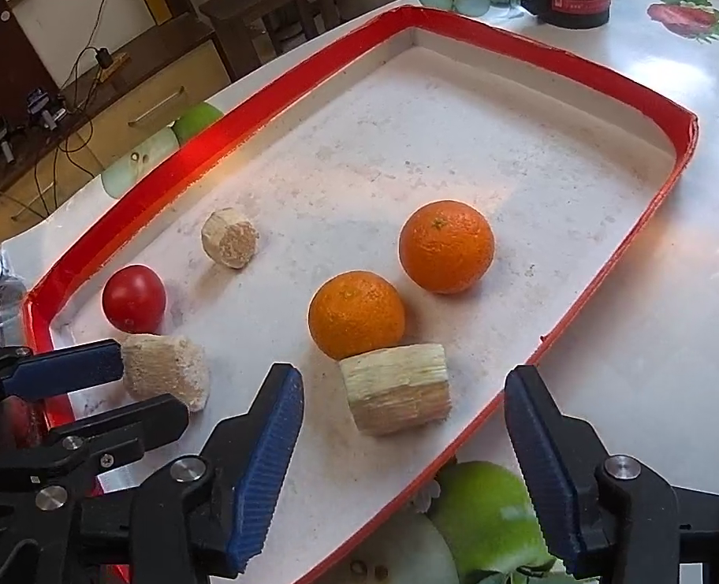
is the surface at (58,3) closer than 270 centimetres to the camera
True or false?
true

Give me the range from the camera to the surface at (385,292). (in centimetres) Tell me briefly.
Maybe 17.1 centimetres.

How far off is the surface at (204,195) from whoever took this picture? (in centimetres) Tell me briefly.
I'd estimate 26.4 centimetres.

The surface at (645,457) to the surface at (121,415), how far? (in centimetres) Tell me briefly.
It comes to 17.6 centimetres.

